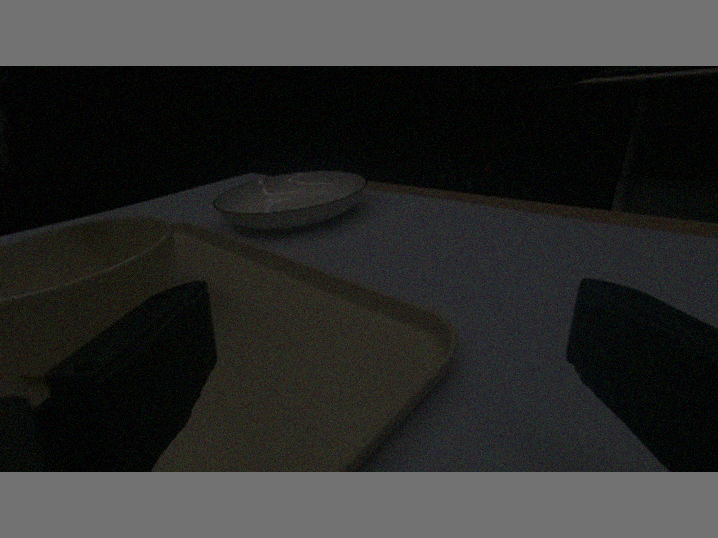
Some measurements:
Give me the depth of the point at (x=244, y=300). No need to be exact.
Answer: Around 26 cm.
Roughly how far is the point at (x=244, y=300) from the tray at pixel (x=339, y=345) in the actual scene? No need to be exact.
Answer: Around 9 cm.
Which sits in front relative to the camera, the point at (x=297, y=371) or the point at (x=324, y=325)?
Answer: The point at (x=297, y=371).
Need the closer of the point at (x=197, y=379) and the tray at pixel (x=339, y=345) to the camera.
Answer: The point at (x=197, y=379).
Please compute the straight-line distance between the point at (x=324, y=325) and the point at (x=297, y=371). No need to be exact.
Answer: Around 4 cm.
